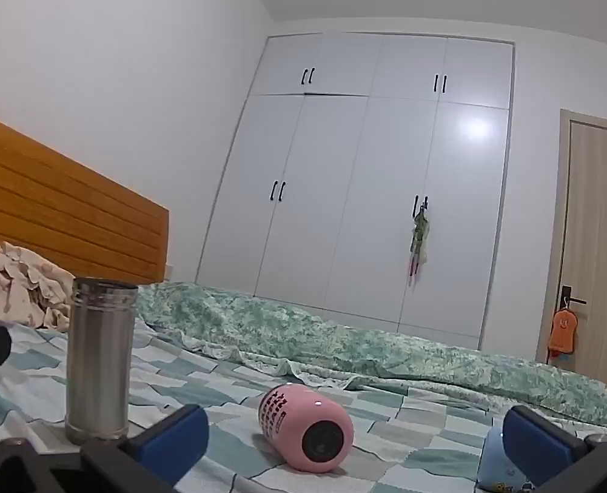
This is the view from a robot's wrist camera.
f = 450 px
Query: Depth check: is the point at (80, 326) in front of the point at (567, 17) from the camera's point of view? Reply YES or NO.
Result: YES
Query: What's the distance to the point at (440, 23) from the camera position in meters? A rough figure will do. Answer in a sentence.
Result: That's 2.7 m.
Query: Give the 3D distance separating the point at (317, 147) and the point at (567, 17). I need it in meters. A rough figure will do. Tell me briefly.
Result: Just about 1.8 m.
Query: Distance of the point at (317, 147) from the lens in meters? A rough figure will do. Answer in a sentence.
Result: The camera is 2.7 m from the point at (317, 147).
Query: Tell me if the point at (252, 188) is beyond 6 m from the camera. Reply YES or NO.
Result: NO
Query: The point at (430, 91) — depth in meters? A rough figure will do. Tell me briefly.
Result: Maybe 2.6 m.
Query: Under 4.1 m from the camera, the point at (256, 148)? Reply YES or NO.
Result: YES
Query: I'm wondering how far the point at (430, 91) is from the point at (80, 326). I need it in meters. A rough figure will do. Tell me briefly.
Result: Around 2.6 m, point to point.
